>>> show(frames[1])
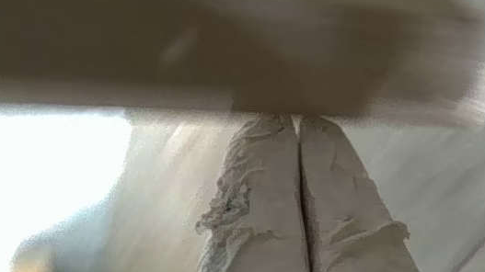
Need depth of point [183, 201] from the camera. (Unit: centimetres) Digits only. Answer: 52.5
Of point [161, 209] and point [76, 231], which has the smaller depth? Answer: point [161, 209]
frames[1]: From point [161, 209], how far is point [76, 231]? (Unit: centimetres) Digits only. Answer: 27.2
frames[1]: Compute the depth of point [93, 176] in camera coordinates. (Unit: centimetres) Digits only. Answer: 74.8
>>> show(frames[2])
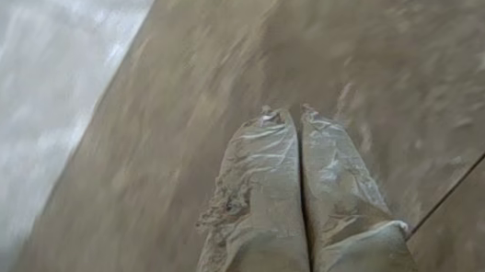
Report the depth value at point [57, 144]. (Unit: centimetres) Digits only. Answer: 71.7
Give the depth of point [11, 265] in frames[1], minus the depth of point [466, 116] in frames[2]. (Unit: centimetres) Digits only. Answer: 52.4
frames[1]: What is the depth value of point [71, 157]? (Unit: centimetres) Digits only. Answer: 71.5
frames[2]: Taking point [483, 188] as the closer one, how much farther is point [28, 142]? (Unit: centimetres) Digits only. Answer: 45.1
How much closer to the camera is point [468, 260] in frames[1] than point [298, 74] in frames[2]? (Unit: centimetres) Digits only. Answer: 15.7
